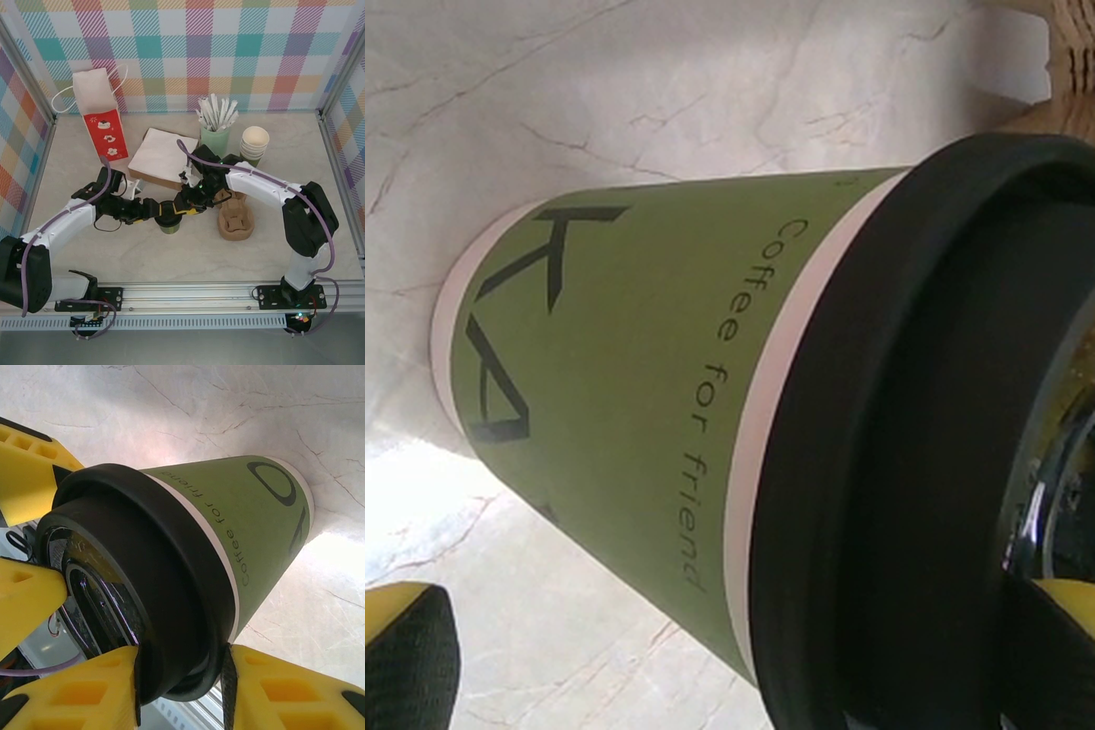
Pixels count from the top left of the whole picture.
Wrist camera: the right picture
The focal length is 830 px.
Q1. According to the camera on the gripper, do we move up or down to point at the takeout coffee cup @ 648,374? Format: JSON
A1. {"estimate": "up"}

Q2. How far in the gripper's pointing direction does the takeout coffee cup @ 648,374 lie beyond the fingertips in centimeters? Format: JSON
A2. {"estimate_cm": 2.2}

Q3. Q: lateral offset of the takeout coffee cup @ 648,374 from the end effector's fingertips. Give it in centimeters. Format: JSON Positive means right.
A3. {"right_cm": -1.0}

